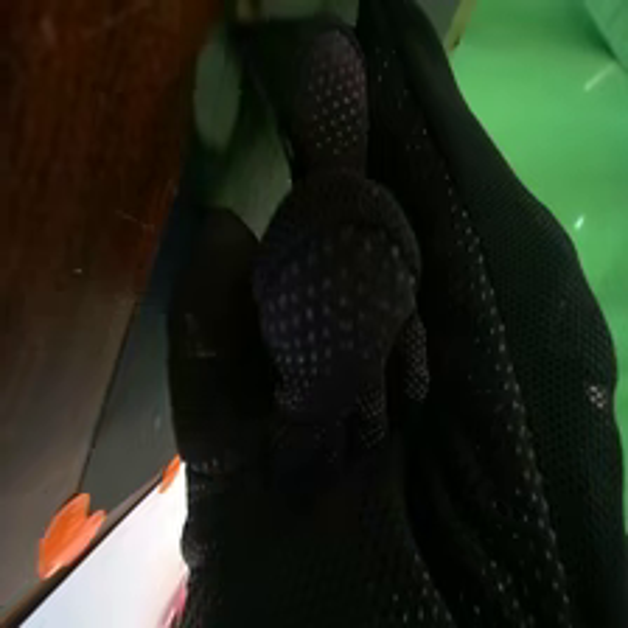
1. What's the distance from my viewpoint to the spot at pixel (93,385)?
8.8 centimetres.
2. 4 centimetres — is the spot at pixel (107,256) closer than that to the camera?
Nope.
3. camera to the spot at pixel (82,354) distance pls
8.0 centimetres.
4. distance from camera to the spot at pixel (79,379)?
8.3 centimetres.
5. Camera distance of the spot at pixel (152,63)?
6.4 centimetres.
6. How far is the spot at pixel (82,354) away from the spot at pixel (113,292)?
1.2 centimetres.
